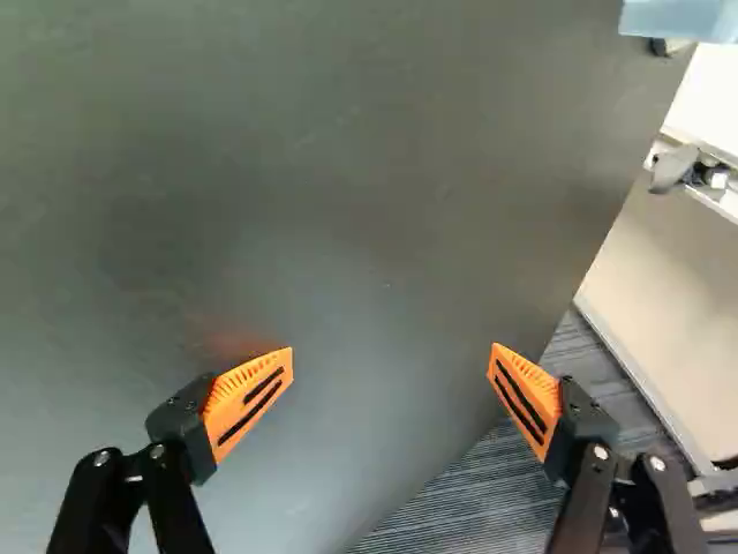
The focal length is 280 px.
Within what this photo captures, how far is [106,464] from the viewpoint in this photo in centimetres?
9.4

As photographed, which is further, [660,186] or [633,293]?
[633,293]

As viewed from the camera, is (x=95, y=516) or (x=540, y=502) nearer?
(x=95, y=516)

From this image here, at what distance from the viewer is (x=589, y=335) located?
41.02 inches

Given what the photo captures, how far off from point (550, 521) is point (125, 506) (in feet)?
3.320

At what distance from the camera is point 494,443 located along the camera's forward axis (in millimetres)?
872

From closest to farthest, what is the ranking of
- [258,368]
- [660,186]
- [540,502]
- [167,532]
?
1. [167,532]
2. [258,368]
3. [660,186]
4. [540,502]

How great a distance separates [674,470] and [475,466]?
0.911 meters

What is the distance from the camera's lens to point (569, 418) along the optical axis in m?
0.114

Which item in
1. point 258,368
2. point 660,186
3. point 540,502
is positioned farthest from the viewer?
point 540,502

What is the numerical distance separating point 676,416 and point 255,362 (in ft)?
3.786

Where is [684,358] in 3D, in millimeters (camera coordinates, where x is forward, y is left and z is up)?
(737, -844, -190)

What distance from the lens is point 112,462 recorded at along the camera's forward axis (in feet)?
0.314

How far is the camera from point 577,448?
0.348 feet

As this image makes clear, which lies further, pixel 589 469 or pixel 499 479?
pixel 499 479

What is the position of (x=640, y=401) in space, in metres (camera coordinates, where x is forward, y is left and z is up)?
(0.858, -0.834, -0.356)

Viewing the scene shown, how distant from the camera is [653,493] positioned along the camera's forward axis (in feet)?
0.288

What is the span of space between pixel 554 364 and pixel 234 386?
114.5 cm

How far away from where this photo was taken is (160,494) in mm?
87

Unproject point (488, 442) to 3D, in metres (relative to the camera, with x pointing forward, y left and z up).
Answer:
(0.881, -0.352, -0.493)

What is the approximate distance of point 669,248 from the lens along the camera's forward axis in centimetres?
75.3

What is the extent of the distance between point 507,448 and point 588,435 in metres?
0.926
